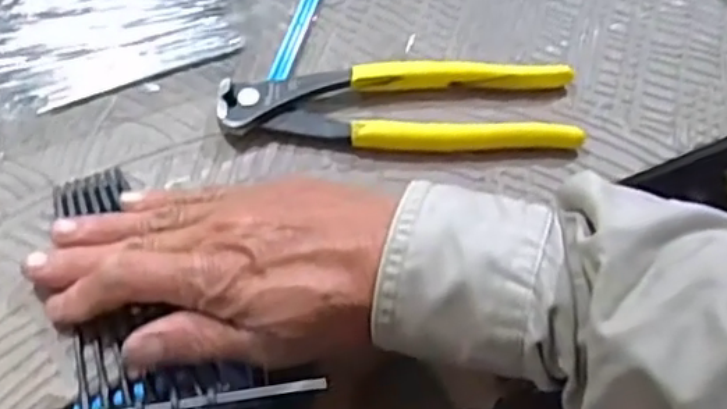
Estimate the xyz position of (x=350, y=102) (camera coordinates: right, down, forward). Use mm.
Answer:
(-6, -49, 388)

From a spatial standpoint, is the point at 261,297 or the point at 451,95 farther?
the point at 451,95

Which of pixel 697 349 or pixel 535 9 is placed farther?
pixel 535 9

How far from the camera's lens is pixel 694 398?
25.0 cm

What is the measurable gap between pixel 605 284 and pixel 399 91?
0.157 m

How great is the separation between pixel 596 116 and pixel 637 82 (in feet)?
0.099

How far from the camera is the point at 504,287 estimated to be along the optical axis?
0.936ft

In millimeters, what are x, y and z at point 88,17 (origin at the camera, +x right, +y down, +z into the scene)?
(-139, -95, 410)

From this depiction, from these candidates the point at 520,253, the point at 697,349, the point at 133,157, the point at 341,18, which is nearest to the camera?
the point at 697,349

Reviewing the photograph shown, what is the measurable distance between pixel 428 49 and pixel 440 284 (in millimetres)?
156

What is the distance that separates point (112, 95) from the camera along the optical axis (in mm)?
387

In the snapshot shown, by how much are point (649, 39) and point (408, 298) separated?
0.205 meters

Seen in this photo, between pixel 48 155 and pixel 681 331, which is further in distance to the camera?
pixel 48 155

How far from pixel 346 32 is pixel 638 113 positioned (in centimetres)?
14.9

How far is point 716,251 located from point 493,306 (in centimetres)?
7.7

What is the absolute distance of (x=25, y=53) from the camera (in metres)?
0.398

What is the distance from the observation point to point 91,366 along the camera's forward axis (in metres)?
0.321

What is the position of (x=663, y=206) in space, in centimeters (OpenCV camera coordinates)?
(10.8, 0.1, 28.9)

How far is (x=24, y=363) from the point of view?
0.321 meters

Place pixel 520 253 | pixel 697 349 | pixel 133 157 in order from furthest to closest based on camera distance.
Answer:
1. pixel 133 157
2. pixel 520 253
3. pixel 697 349

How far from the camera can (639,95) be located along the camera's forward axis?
38.8cm

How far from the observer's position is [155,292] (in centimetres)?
30.4

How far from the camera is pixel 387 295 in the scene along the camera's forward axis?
29.6 cm
